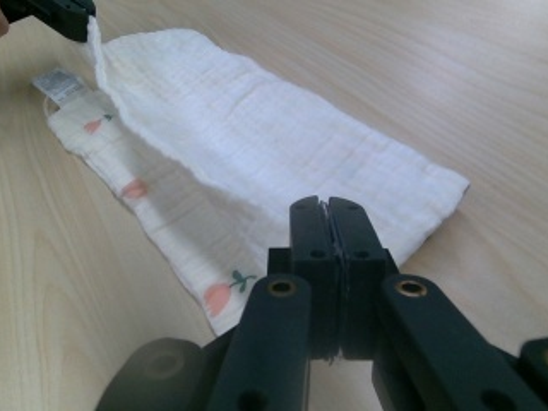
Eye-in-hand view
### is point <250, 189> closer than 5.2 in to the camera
no

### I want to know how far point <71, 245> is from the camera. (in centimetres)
22.1 cm

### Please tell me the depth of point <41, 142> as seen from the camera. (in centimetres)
29.5 cm

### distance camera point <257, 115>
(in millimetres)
246 mm

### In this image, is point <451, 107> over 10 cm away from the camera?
yes

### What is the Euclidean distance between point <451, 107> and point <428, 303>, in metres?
0.205 m

